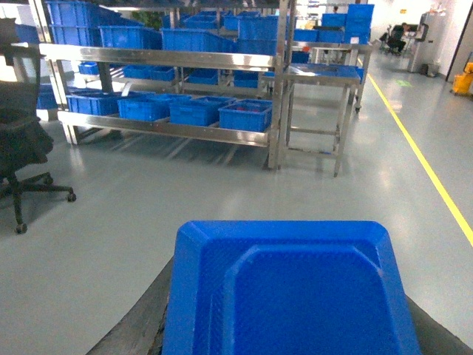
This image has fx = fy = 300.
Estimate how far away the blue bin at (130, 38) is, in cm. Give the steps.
Real span ~ 14.3 cm
Edges: (130, 27), (130, 48)
Apparent span = 48 - 27 = 21 px
Distance = focal length * real span / apparent span = 300 * 14.3 / 21 = 204.3 cm
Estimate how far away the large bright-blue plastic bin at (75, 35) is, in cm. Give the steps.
Real span ~ 36.3 cm
Edges: (53, 34), (100, 37)
Apparent span = sqrt((100 - 53)**2 + (37 - 34)**2) = 47 px
Distance = focal length * real span / apparent span = 300 * 36.3 / 47 = 231.7 cm
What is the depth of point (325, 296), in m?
0.06
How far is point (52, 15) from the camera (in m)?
2.28
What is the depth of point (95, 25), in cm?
229.6
